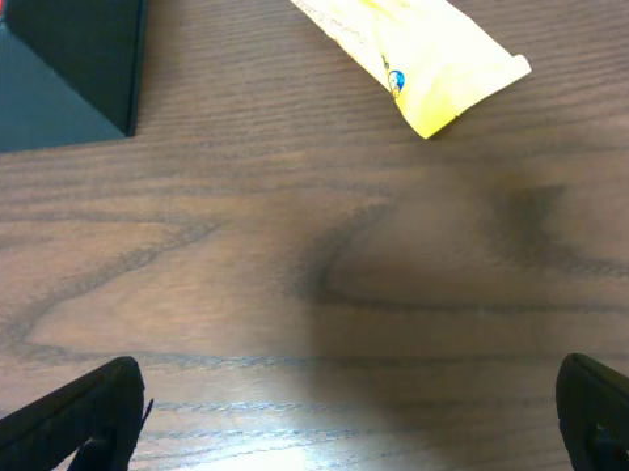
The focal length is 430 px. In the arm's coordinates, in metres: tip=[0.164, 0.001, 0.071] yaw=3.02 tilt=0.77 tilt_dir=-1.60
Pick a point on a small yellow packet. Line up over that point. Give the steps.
Small yellow packet: at (433, 58)
Spot straight below the gripper: (361, 386)
Offset right in the picture ≈ 0.034 m
Offset up in the picture ≈ 0.137 m
Picture right, in the arm's axes = (cos(yaw), sin(yaw)) = (cos(3.02), sin(3.02)) = (-0.993, 0.121)
Picture up, in the arm's axes = (-sin(yaw), cos(yaw)) = (-0.121, -0.993)
Move = offset right × picture right + offset up × picture up = 0.034 × (-0.993, 0.121) + 0.137 × (-0.121, -0.993) = (-0.050, -0.132) m
Goal = tip + move = (0.164, 0.001) + (-0.050, -0.132) = (0.114, -0.131) m
Distance to move = √((-0.050)² + (-0.132)²) = 0.141 m
Lined up before moving (within 0.02 m)? 0.141 ≥ 0.02, so no
